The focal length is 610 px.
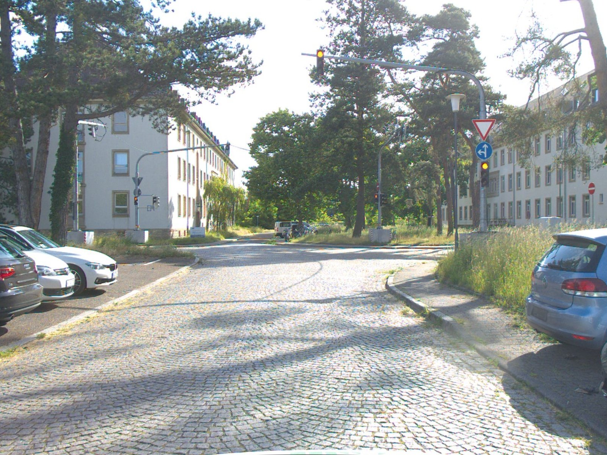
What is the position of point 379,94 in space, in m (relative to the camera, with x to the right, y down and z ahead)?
(5.48, -9.18, 44.30)

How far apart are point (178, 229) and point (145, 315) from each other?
49.2 metres

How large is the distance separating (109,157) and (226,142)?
14808mm

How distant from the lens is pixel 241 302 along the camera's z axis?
469 inches

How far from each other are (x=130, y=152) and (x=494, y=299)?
47.5 metres

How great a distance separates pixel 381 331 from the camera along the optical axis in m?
8.85

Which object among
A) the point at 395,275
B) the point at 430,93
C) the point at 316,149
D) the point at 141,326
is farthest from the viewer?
the point at 316,149

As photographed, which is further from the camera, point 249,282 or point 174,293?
point 249,282

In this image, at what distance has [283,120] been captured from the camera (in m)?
63.5

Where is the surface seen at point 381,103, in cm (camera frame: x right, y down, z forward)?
(670, -1023, 5279)

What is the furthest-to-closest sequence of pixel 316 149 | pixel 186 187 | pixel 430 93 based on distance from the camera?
1. pixel 186 187
2. pixel 316 149
3. pixel 430 93

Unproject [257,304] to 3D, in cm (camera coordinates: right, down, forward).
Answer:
(-87, 139, 1161)

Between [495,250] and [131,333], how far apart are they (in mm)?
7904

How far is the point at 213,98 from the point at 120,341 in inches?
727

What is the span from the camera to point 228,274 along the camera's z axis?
18.7 m

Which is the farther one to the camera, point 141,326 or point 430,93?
point 430,93

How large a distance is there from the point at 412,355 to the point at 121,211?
175 feet

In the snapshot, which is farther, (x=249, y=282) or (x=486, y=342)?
(x=249, y=282)

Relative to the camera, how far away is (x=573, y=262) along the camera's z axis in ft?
23.0

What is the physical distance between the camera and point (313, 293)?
44.9ft

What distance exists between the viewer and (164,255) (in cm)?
2624

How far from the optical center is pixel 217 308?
11105 mm

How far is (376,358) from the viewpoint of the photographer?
6.99m
